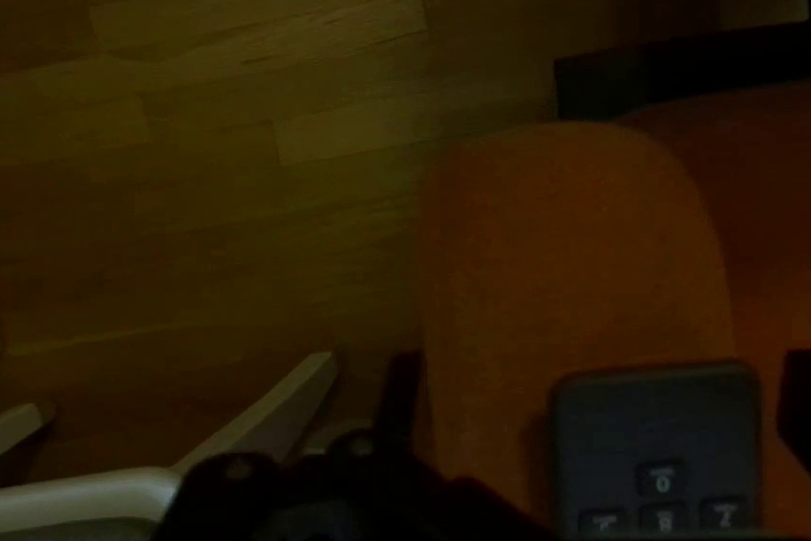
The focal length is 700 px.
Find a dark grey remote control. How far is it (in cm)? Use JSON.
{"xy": [655, 426], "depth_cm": 15.0}
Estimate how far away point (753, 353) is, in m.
0.375
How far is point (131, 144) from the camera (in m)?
0.856
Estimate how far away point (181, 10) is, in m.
0.835
